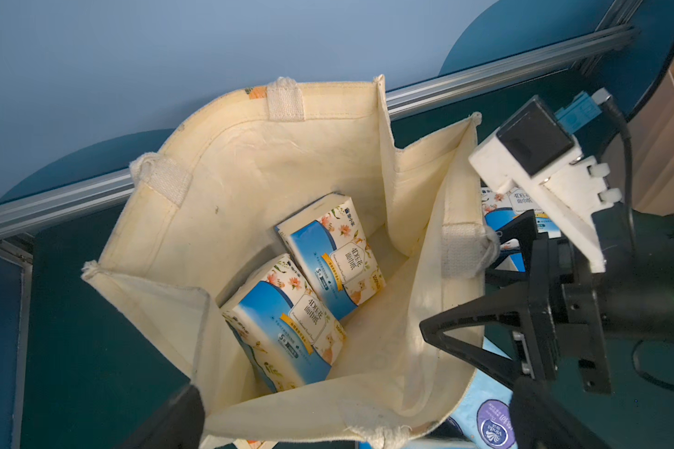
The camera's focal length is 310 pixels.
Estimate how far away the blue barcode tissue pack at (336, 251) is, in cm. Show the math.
Physical size ≈ 13.0 cm
Edge pixels: (308, 206), (366, 299)
Apparent size = √((366 − 308)² + (299 − 206)²) = 110 px
Depth = focal length × physical size ÷ apparent size = 310 × 13.0 ÷ 110 = 36.6 cm
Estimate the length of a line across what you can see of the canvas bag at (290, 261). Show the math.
Physical size ≈ 26.6 cm
Edge pixels: (99, 258), (483, 266)
Apparent size = √((483 − 99)² + (266 − 258)²) = 384 px
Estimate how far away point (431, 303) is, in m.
0.229
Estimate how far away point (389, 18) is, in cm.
47.0
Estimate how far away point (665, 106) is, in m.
0.442
